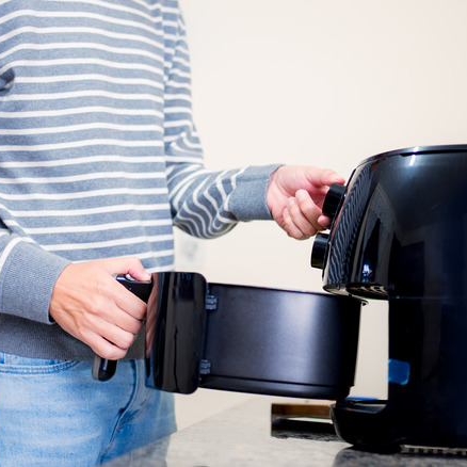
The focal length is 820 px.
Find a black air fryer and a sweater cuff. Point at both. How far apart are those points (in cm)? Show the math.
Black air fryer: pixel (459, 296), depth ≈ 72.4 cm
Sweater cuff: pixel (29, 283), depth ≈ 89.6 cm
Offset in the image plane ≈ 43.0 cm
Depth offset = 89.6 − 72.4 = 17.2 cm
Straight-line distance = √(offset in the image plane² + depth offset²) = √(43.0² + 17.2²) = 46.3 cm
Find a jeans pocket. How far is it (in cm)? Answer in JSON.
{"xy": [28, 364], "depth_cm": 101.3}
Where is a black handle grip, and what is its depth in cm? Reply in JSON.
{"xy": [111, 366], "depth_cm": 87.4}
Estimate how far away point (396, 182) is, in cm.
75.8
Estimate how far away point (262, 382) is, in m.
0.770
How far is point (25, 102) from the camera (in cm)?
105.2
